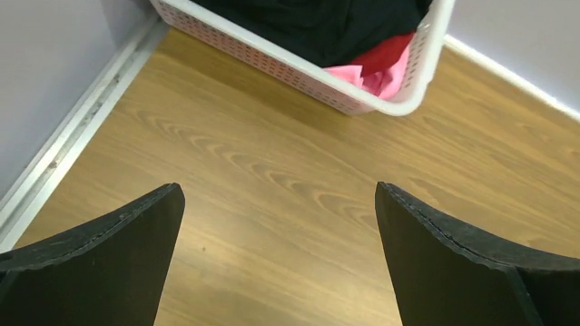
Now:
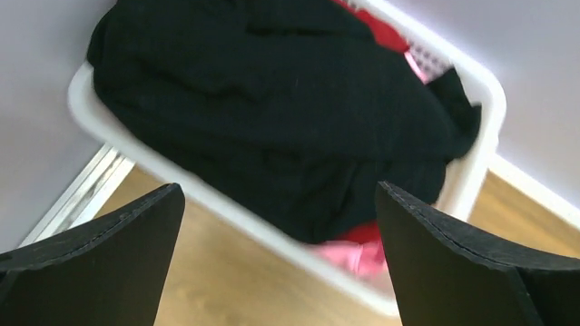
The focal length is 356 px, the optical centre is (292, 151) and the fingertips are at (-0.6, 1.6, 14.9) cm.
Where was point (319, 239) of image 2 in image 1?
[329, 59]
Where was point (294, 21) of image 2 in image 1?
out of view
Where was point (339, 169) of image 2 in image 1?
out of view
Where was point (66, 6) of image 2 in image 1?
out of view
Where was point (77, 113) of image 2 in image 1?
out of view
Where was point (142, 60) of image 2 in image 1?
out of view
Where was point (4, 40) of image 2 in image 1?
out of view
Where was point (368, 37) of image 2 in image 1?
out of view
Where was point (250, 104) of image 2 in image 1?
out of view
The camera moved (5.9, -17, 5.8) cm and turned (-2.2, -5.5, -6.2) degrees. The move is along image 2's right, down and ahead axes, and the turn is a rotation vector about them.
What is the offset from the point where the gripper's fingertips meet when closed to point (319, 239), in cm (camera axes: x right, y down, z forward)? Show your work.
Match in image 1: (329, 59)
Lens distortion: small
Corrected for the turn = (329, 59) rotated by (2.2, 5.5, 6.2) degrees = (375, 49)
Shift in y = 49 - 239 = -190 px
Pixels from centre = 49 - 151 = -102 px
Depth = (focal length · move down - pixels from centre · move ahead) / shift = (356 · (-17) - (-102) · 5.8) / (-190) = (-6052 - (-591.6)) / (-190) = -5460.4 / (-190) = 28.7 cm
Right of the camera = (x - centre x) · depth / focal length = (319 - 292) · 28.7 / 356 = 2.2 cm
Down from the camera = (y - centre y) · depth / focal length = (239 - 151) · 28.7 / 356 = 7.1 cm
Offset = (right, down, depth) - fingertips = (2.2, 7.1, 28.7) - (-0.6, 1.6, 14.9) = (2.8, 5.5, 13.8) cm
Between the fingers? no
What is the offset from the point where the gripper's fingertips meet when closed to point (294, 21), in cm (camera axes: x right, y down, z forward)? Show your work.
Match in image 1: out of view, so can't triangulate
Depth ≈ 29.7 cm
Right of the camera = (x - centre x) · depth / focal length = (294 - 292) · 29.7 / 356 = 0.2 cm
Down from the camera = (y - centre y) · depth / focal length = (21 - 151) · 29.7 / 356 = -10.8 cm
Offset = (right, down, depth) - fingertips = (0.2, -10.8, 29.7) - (-0.6, 1.6, 14.9) = (0.8, -12.4, 14.8) cm
Between the fingers? no
